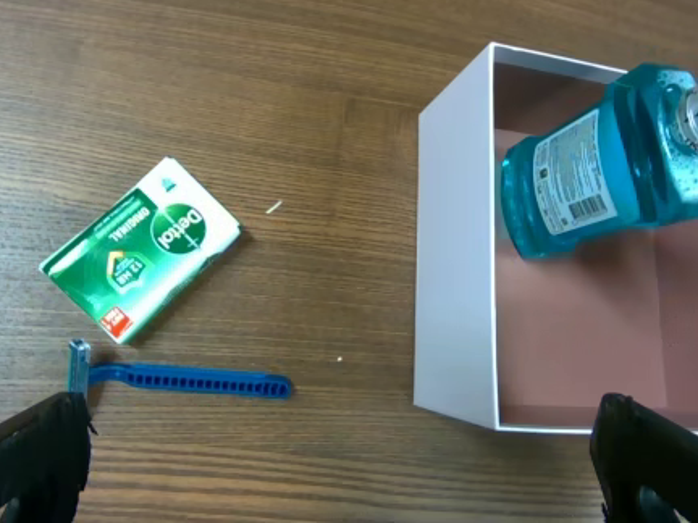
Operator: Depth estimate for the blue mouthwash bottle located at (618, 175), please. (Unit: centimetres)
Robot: 25.4 centimetres
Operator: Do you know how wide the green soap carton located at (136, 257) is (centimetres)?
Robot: 5.4 centimetres
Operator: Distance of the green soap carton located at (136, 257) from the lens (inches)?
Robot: 10.5 inches
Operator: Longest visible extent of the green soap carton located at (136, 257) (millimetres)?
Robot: 84 millimetres
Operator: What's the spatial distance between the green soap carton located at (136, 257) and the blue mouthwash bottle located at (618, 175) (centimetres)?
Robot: 24.2 centimetres
